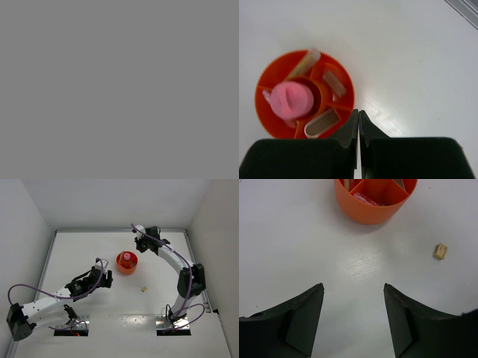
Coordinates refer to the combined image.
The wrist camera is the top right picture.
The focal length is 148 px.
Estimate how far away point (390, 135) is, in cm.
31.4
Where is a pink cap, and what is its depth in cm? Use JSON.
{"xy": [291, 99], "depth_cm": 16.0}
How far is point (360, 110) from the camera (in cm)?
31.3
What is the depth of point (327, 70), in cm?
25.9
